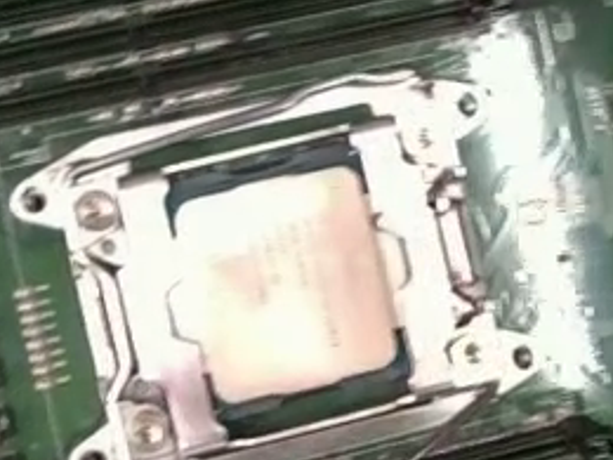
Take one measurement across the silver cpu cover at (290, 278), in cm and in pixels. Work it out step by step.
Actual size ≈ 8.1 cm
Endpoints: (86, 326), (465, 238)
Apparent size = √((465 − 86)² + (326 − 238)²) = 389 px
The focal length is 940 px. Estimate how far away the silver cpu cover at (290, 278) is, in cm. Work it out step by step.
Depth = focal length × actual size ÷ apparent size = 940 × 8.1 ÷ 389 = 19.6 cm
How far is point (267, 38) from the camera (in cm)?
19.7
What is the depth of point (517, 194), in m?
0.204
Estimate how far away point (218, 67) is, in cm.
19.6
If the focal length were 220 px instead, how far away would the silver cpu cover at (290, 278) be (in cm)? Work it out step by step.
Depth = focal length × actual size ÷ apparent size = 220 × 8.1 ÷ 389 = 4.6 cm
